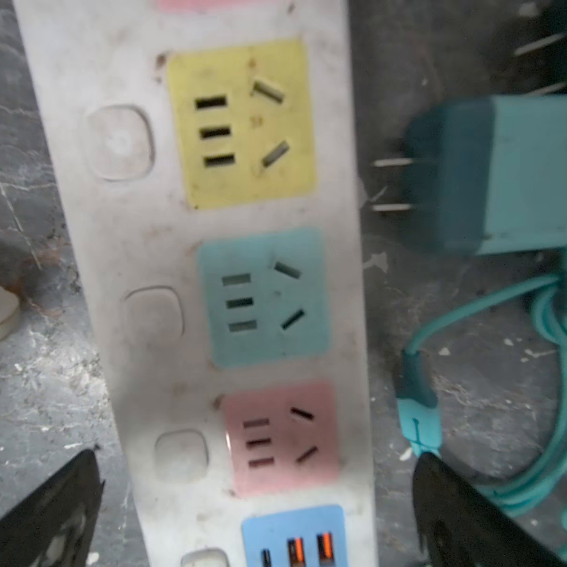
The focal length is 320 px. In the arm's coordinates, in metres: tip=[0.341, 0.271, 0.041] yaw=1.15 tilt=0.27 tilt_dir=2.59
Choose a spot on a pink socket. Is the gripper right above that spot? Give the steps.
Pink socket: pixel (280, 437)
Spot straight below the gripper: (254, 453)
Error right in the picture ≈ 0.009 m
Error up in the picture ≈ 0.004 m
Picture right, in the arm's axes = (cos(yaw), sin(yaw)) = (cos(1.15), sin(1.15)) = (0.408, 0.913)
Picture up, in the arm's axes = (-sin(yaw), cos(yaw)) = (-0.913, 0.408)
Move = error right · picture right + error up · picture up = 0.009 · (0.408, 0.913) + 0.004 · (-0.913, 0.408) = (0.000, 0.010) m
Goal = tip + move = (0.341, 0.271) + (0.000, 0.010) = (0.341, 0.281) m
Length of the move = √(0.000² + 0.010²) = 0.010 m
Lined up (within 0.02 m)? 0.010 < 0.02, so yes
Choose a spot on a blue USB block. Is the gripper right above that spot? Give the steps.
Blue USB block: pixel (291, 535)
Spot straight below the gripper: (254, 453)
Error right in the picture ≈ 0.013 m
Error up in the picture ≈ -0.031 m
Picture right, in the arm's axes = (cos(yaw), sin(yaw)) = (cos(1.15), sin(1.15)) = (0.408, 0.913)
Picture up, in the arm's axes = (-sin(yaw), cos(yaw)) = (-0.913, 0.408)
Move = error right · picture right + error up · picture up = 0.013 · (0.408, 0.913) + (-0.031) · (-0.913, 0.408) = (0.034, -0.001) m
Goal = tip + move = (0.341, 0.271) + (0.034, -0.001) = (0.375, 0.270) m
Length of the move = √(0.034² + (-0.001)²) = 0.034 m
Lined up (within 0.02 m)? 0.034 ≥ 0.02, so no
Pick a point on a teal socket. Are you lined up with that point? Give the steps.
Teal socket: pixel (266, 299)
Spot straight below the gripper: (254, 453)
Error right in the picture ≈ 0.004 m
Error up in the picture ≈ 0.045 m
Picture right, in the arm's axes = (cos(yaw), sin(yaw)) = (cos(1.15), sin(1.15)) = (0.408, 0.913)
Picture up, in the arm's axes = (-sin(yaw), cos(yaw)) = (-0.913, 0.408)
Move = error right · picture right + error up · picture up = 0.004 · (0.408, 0.913) + 0.045 · (-0.913, 0.408) = (-0.039, 0.022) m
Goal = tip + move = (0.341, 0.271) + (-0.039, 0.022) = (0.302, 0.293) m
Length of the move = √((-0.039)² + 0.022²) = 0.045 m
Lined up (within 0.02 m)? 0.045 ≥ 0.02, so no
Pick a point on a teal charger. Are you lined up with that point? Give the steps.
Teal charger: pixel (512, 171)
Spot straight below the gripper: (254, 453)
Error right in the picture ≈ 0.073 m
Error up in the picture ≈ 0.079 m
Picture right, in the arm's axes = (cos(yaw), sin(yaw)) = (cos(1.15), sin(1.15)) = (0.408, 0.913)
Picture up, in the arm's axes = (-sin(yaw), cos(yaw)) = (-0.913, 0.408)
Move = error right · picture right + error up · picture up = 0.073 · (0.408, 0.913) + 0.079 · (-0.913, 0.408) = (-0.042, 0.099) m
Goal = tip + move = (0.341, 0.271) + (-0.042, 0.099) = (0.299, 0.370) m
Length of the move = √((-0.042)² + 0.099²) = 0.108 m
Lined up (within 0.02 m)? 0.108 ≥ 0.02, so no
